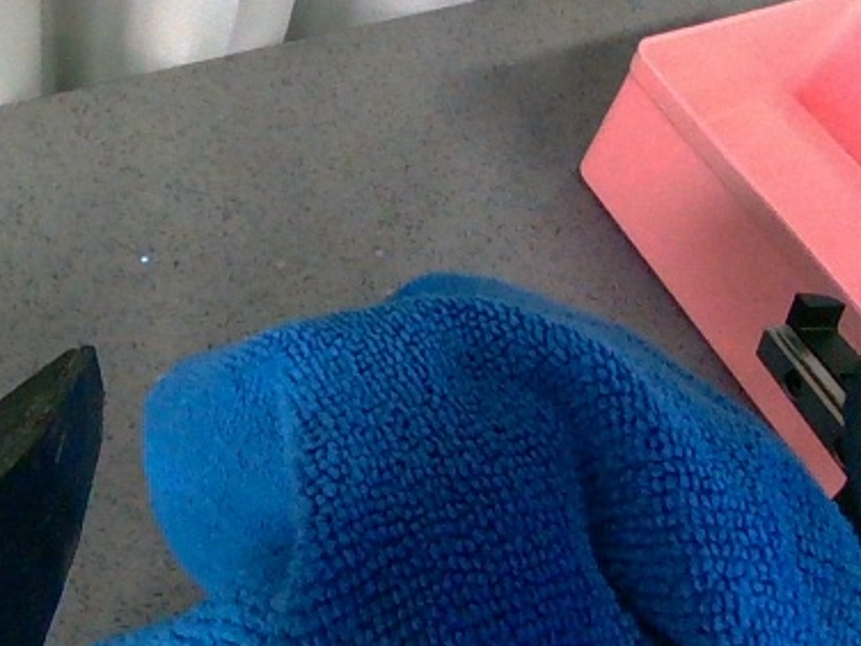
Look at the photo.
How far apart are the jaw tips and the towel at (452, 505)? 1.3 centimetres
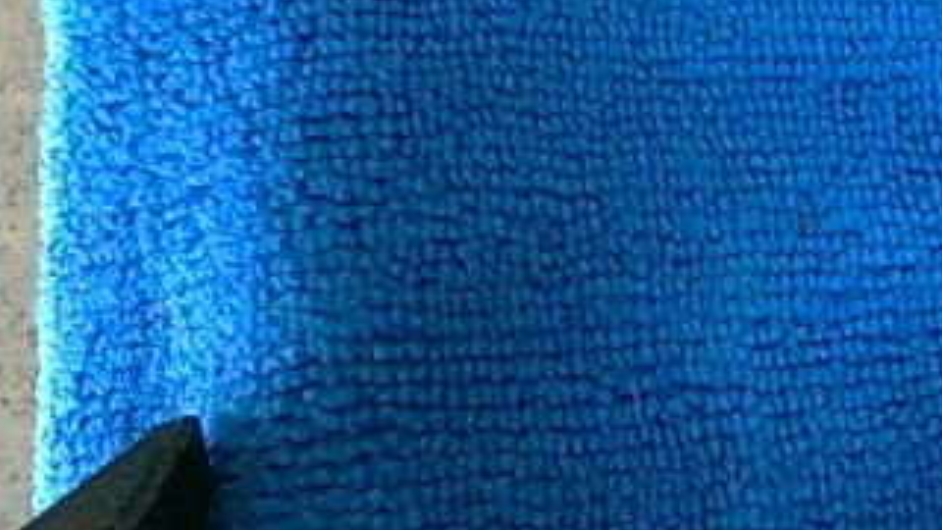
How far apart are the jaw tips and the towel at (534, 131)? 3.2 centimetres
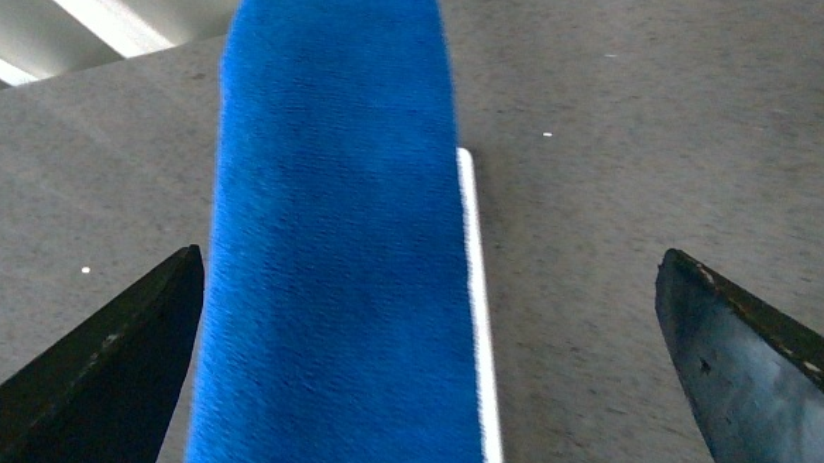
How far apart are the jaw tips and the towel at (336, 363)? 10.7 centimetres
